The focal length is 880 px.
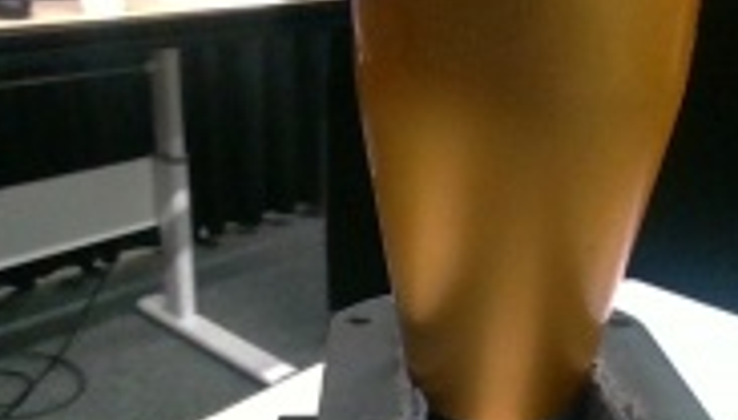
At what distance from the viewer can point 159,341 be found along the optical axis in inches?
76.26

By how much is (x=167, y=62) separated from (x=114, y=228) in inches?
14.50

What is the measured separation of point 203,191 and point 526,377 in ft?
7.720

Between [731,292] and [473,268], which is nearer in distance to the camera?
[473,268]

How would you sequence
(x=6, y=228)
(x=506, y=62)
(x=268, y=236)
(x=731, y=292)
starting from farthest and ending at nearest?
(x=268, y=236) → (x=6, y=228) → (x=731, y=292) → (x=506, y=62)

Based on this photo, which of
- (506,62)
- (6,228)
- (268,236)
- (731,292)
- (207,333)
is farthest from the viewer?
(268,236)

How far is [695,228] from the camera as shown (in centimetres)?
108.3

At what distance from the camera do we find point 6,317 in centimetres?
202.1

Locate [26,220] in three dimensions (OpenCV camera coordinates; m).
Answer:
(-0.668, 0.023, 1.743)

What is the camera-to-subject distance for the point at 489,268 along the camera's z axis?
73 mm

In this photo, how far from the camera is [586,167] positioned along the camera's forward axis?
0.068 meters

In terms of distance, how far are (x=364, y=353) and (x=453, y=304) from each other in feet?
0.054

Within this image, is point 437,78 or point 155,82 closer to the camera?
point 437,78

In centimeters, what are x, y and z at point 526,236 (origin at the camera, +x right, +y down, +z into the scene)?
(1.3, 0.2, 7.1)

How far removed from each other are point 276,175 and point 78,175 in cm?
81.7

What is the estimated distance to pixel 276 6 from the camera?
4.277 ft

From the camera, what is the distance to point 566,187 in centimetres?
6.9

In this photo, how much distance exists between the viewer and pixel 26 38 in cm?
103.6

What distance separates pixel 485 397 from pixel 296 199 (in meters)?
2.576

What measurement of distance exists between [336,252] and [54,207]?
0.568 meters

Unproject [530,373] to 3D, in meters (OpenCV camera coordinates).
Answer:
(0.015, 0.015, 0.079)

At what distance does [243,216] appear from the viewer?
251.5 cm
